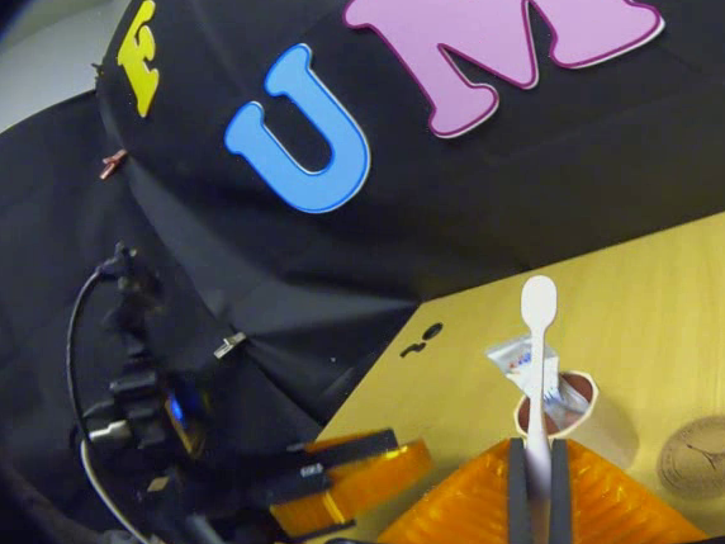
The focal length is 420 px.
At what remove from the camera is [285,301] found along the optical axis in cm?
114.0

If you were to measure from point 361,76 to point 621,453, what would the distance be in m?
0.654

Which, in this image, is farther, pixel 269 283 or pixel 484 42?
pixel 269 283

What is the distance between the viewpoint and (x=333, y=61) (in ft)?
1.929

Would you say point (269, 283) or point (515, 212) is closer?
point (515, 212)

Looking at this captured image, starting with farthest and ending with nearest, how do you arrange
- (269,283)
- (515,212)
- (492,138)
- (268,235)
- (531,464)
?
1. (269,283)
2. (268,235)
3. (515,212)
4. (492,138)
5. (531,464)

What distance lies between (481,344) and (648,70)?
21.59 inches

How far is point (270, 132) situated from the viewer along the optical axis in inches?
29.96

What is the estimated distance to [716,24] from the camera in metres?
0.257

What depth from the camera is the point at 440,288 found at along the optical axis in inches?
34.46

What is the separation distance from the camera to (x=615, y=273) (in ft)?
1.754

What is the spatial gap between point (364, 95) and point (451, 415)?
0.570m

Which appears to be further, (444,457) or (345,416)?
(345,416)

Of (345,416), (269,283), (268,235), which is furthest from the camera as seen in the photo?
(269,283)

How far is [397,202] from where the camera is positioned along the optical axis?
74.1 centimetres

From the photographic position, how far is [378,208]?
30.43 inches

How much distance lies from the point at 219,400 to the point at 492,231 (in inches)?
37.69

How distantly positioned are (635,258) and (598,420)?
0.402 metres

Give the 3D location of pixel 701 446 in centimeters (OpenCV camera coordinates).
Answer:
(24.6, 16.5, 20.8)

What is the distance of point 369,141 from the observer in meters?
0.671

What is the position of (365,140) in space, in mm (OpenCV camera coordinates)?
(-7, -251, 671)

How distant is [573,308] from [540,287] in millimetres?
437

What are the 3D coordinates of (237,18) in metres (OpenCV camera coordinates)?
(-0.300, -0.517, 0.615)
